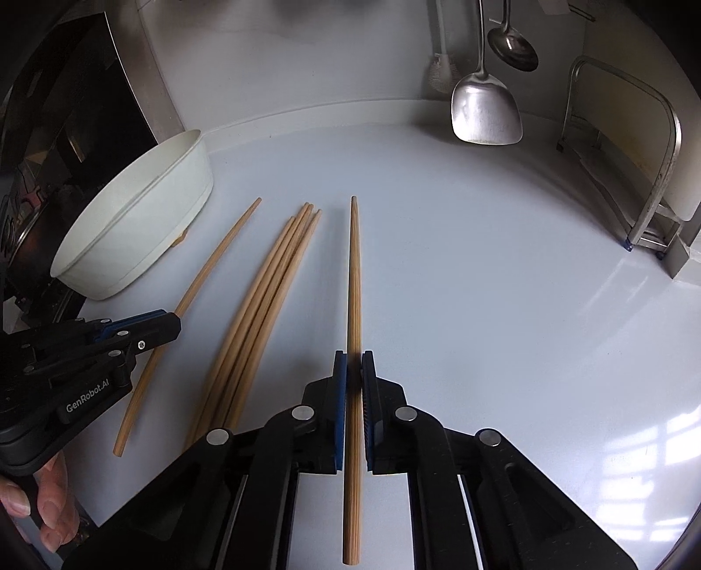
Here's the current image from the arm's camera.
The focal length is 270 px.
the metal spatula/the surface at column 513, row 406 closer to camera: The surface at column 513, row 406
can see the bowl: Yes
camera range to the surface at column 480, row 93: 21.9 centimetres
